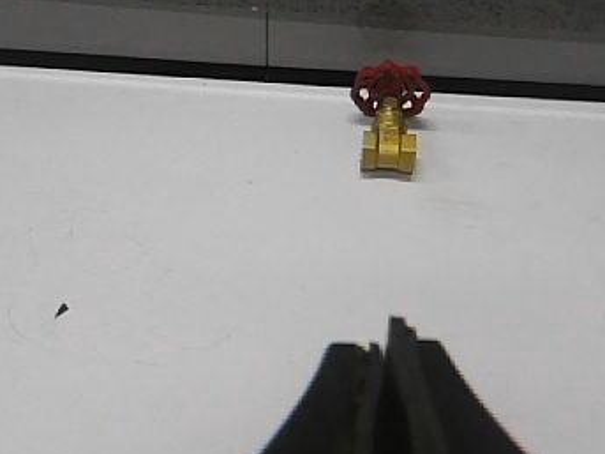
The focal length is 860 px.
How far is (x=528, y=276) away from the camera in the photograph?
478 mm

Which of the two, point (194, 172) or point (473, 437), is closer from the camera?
point (473, 437)

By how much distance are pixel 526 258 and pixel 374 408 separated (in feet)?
1.316

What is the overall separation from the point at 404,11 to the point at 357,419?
0.512 metres

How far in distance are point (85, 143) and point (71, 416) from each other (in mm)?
212

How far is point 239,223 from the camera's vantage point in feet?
1.663

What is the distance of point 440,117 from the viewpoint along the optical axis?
0.595 meters

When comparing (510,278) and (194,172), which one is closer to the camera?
(510,278)

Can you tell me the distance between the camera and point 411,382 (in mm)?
108

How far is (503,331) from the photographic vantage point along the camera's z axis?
447 millimetres

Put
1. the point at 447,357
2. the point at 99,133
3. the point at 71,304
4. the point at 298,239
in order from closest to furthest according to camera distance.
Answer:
1. the point at 447,357
2. the point at 71,304
3. the point at 298,239
4. the point at 99,133

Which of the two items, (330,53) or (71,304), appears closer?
(71,304)

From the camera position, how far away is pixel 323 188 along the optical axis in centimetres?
53.4

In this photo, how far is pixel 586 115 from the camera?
0.600 m

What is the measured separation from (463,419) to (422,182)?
0.450 metres

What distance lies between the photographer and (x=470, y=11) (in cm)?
57.6

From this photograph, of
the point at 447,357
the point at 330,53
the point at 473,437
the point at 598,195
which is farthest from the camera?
the point at 330,53

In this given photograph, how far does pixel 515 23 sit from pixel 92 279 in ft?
1.064

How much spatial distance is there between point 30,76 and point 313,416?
56.5 centimetres

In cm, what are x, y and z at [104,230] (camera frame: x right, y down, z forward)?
(-11.0, 0.2, 50.0)

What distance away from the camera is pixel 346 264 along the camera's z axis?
0.483m

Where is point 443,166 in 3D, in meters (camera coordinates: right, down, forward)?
(0.091, -0.039, 0.554)

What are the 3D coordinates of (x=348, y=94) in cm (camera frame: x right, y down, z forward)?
(3.3, -9.5, 61.4)
